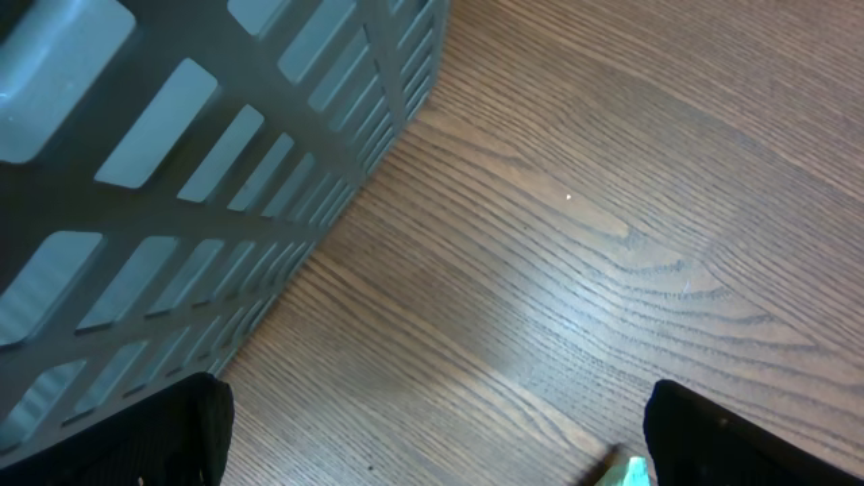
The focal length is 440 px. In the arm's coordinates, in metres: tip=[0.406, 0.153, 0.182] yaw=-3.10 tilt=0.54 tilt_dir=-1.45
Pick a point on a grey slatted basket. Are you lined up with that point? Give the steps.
Grey slatted basket: pixel (205, 115)
Where the gripper would land: (445, 321)
Error right in the image ≈ -0.053 m
Error up in the image ≈ 0.063 m
Image right, in the arm's axes = (cos(yaw), sin(yaw)) = (cos(-3.10), sin(-3.10)) = (-0.999, -0.042)
Image up, in the arm's axes = (-sin(yaw), cos(yaw)) = (0.042, -0.999)
Move = error right × image right + error up × image up = -0.053 × (-0.999, -0.042) + 0.063 × (0.042, -0.999) = (0.056, -0.061) m
New position = tip + move = (0.406, 0.153) + (0.056, -0.061) = (0.462, 0.092) m
Distance to move = √(0.056² + (-0.061)²) = 0.083 m
Lined up (within 0.02 m)? 0.083 ≥ 0.02, so no
